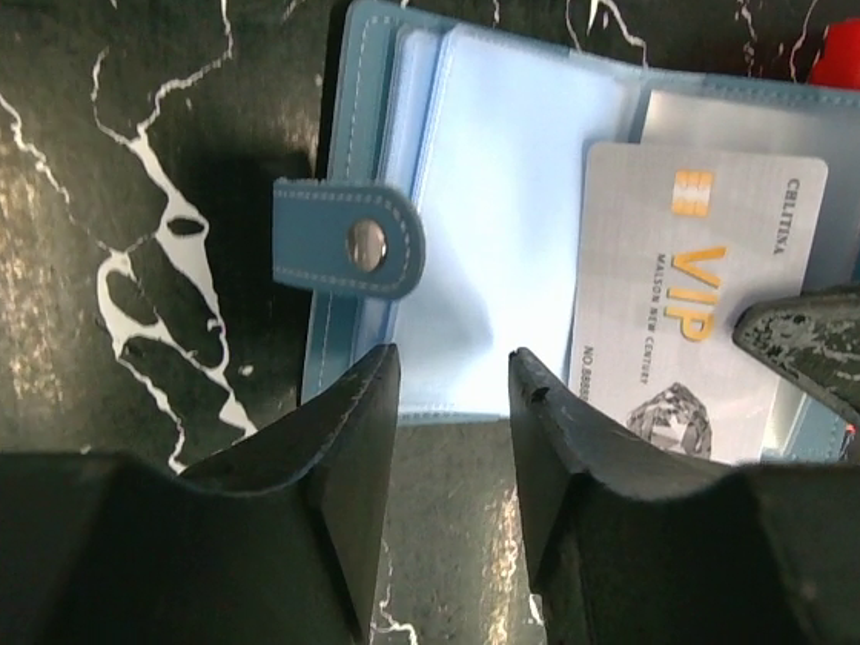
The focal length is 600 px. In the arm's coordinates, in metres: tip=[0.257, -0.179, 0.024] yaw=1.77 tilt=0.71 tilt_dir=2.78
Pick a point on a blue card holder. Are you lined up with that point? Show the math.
Blue card holder: at (427, 80)
Going straight down, the gripper lands at: (437, 348)
Offset right in the picture ≈ -0.004 m
Offset up in the picture ≈ 0.066 m
Picture right, in the arm's axes = (cos(yaw), sin(yaw)) = (cos(1.77), sin(1.77)) = (-0.198, 0.980)
Picture up, in the arm's axes = (-sin(yaw), cos(yaw)) = (-0.980, -0.198)
Move = offset right × picture right + offset up × picture up = -0.004 × (-0.198, 0.980) + 0.066 × (-0.980, -0.198) = (-0.064, -0.017) m
Target = tip + move = (0.257, -0.179) + (-0.064, -0.017) = (0.193, -0.196) m
Distance to move = √((-0.064)² + (-0.017)²) = 0.066 m
Lined up (within 0.02 m)? 0.066 ≥ 0.02, so no
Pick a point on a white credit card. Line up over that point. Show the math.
White credit card: at (696, 234)
Going straight down, the gripper lands at: (437, 348)
Offset right in the picture ≈ 0.058 m
Offset up in the picture ≈ 0.031 m
Picture right, in the arm's axes = (cos(yaw), sin(yaw)) = (cos(1.77), sin(1.77)) = (-0.198, 0.980)
Picture up, in the arm's axes = (-sin(yaw), cos(yaw)) = (-0.980, -0.198)
Move = offset right × picture right + offset up × picture up = 0.058 × (-0.198, 0.980) + 0.031 × (-0.980, -0.198) = (-0.042, 0.051) m
Target = tip + move = (0.257, -0.179) + (-0.042, 0.051) = (0.215, -0.128) m
Distance to move = √((-0.042)² + 0.051²) = 0.066 m
Already lined up (within 0.02 m)? 0.066 ≥ 0.02, so no
